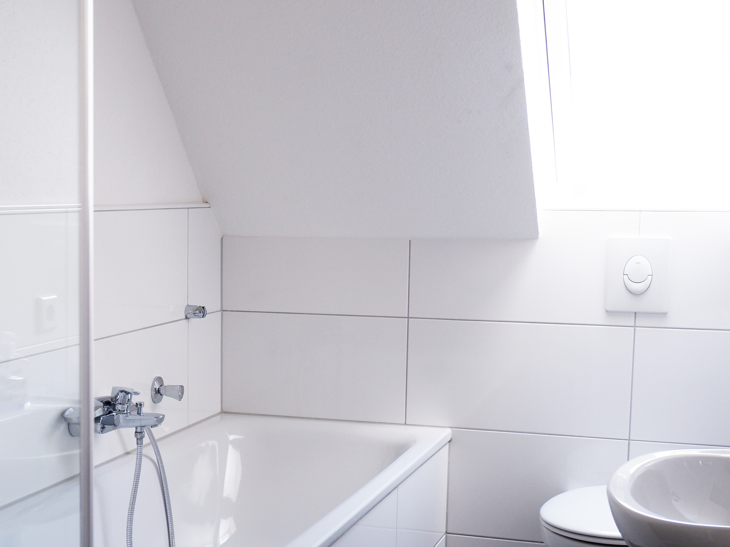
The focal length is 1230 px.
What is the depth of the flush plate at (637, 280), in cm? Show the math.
Endpoints: (640, 237), (640, 311)
Physical size ~ 19.6 cm
Size in pixels = 311 - 237 = 74 px
Depth = focal length * physical size / size in pixels = 1230 * 19.6 / 74 = 325.8 cm
